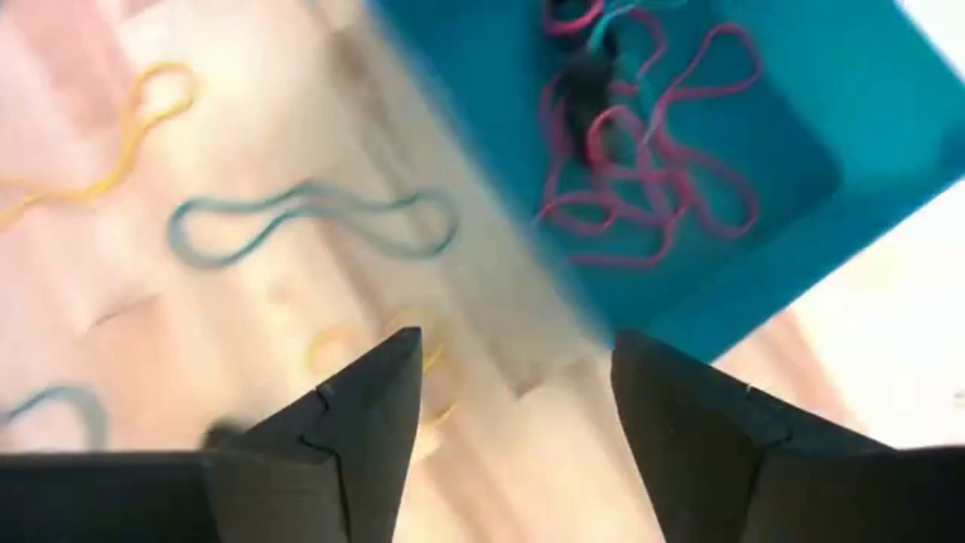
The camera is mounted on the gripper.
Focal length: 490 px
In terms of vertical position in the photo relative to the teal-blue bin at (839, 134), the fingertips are further down.
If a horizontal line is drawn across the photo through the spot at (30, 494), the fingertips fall above it.
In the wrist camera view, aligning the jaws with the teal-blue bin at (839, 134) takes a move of 18 centimetres to the right and 3 centimetres up.
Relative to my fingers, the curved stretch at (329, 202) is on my left.
